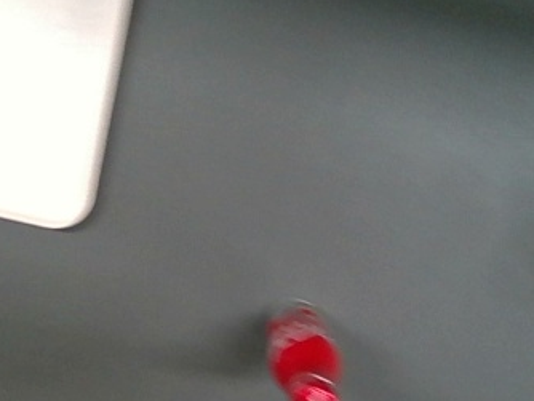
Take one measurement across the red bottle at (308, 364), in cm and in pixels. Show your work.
Physical size ≈ 5.3 cm
Edge pixels: (277, 381), (337, 349)
Apparent size = sqrt((337 - 277)^2 + (381 - 349)^2) = 68 px
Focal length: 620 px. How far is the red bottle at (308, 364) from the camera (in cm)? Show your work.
Depth = focal length * physical size / apparent size = 620 * 5.3 / 68 = 48.3 cm
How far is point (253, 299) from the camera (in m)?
0.580
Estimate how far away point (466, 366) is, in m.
0.584
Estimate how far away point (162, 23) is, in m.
0.538
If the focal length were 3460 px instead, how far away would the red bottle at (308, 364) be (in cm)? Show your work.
Depth = focal length * physical size / apparent size = 3460 * 5.3 / 68 = 269.7 cm
